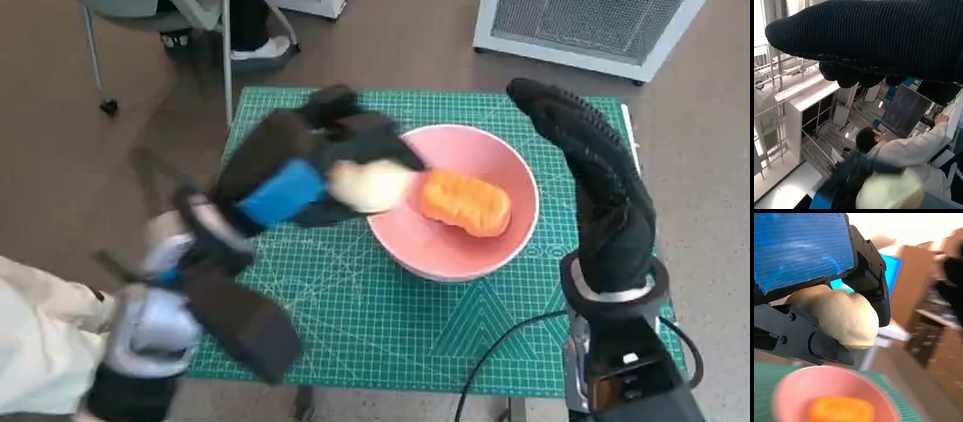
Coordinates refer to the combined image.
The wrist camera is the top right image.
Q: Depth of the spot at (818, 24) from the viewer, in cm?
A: 6.6cm
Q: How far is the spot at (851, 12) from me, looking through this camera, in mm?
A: 61mm
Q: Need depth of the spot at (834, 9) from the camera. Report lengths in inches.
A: 2.5in
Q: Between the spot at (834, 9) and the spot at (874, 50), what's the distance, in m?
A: 0.022m
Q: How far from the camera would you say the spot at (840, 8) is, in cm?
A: 6.3cm
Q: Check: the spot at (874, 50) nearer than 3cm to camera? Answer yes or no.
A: no
